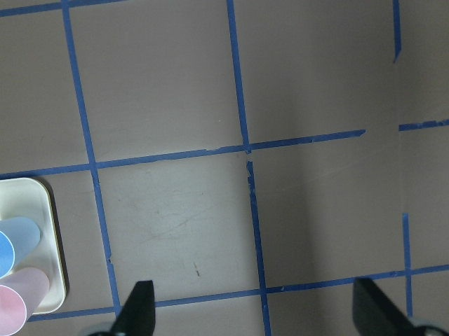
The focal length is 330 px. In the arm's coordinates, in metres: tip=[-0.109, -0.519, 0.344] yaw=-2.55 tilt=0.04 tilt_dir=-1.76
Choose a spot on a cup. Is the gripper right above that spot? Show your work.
Cup: pixel (24, 288)
Spot straight below the gripper: (230, 186)
Error right in the picture ≈ -0.301 m
Error up in the picture ≈ -0.135 m
Picture right, in the arm's axes = (cos(yaw), sin(yaw)) = (cos(-2.55), sin(-2.55)) = (-0.830, -0.558)
Picture up, in the arm's axes = (-sin(yaw), cos(yaw)) = (0.558, -0.830)
Move = error right · picture right + error up · picture up = -0.301 · (-0.830, -0.558) + (-0.135) · (0.558, -0.830) = (0.174, 0.280) m
Target = tip + move = (-0.109, -0.519) + (0.174, 0.280) = (0.065, -0.239) m
Distance to move = √(0.174² + 0.280²) = 0.330 m
Lined up (within 0.02 m)? 0.330 ≥ 0.02, so no
